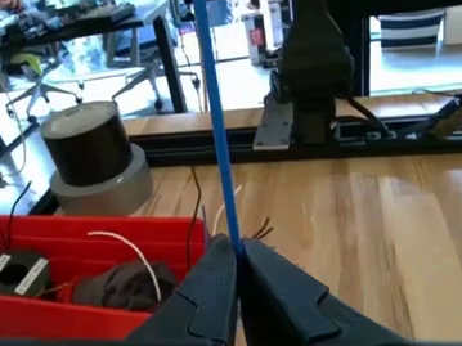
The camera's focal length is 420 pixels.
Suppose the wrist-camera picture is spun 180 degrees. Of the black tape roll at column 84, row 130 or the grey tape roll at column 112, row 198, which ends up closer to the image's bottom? the black tape roll
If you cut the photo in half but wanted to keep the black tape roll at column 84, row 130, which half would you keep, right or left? left
